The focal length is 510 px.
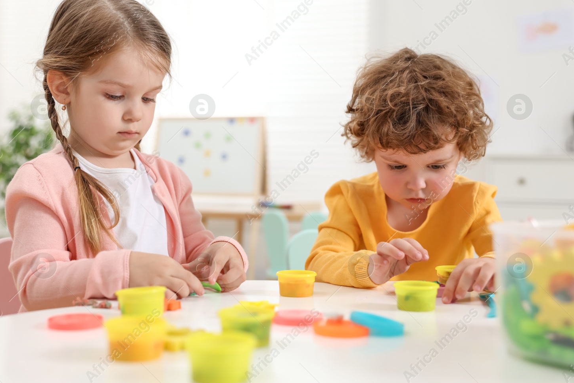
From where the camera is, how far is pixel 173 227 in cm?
114

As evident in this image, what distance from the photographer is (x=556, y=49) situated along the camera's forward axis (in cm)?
320

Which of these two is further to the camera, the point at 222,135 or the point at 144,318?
the point at 222,135

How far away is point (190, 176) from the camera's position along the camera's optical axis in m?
3.69

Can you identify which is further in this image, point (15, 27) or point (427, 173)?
point (15, 27)

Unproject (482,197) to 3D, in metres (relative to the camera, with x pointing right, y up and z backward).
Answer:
(0.46, -0.01, -1.22)

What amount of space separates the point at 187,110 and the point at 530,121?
2.42 meters

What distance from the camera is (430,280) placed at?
121 centimetres

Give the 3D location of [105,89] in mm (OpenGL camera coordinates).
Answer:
(-356, 200, -1001)

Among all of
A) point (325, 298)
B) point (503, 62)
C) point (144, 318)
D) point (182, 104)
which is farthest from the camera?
point (182, 104)

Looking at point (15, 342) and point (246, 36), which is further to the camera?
point (246, 36)

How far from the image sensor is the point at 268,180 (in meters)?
3.72

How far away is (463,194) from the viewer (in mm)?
1239

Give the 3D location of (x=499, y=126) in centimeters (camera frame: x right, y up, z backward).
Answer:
(138, 43, -334)

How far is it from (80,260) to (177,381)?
44cm

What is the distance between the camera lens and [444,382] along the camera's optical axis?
0.47m

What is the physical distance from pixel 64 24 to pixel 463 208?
3.25 ft

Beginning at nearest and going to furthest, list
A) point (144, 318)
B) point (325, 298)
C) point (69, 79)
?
1. point (144, 318)
2. point (325, 298)
3. point (69, 79)

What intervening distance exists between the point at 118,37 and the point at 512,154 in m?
2.37

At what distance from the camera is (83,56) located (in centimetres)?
102

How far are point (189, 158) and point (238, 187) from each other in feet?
1.43

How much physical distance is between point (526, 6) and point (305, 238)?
2.63 metres

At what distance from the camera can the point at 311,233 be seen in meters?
1.51
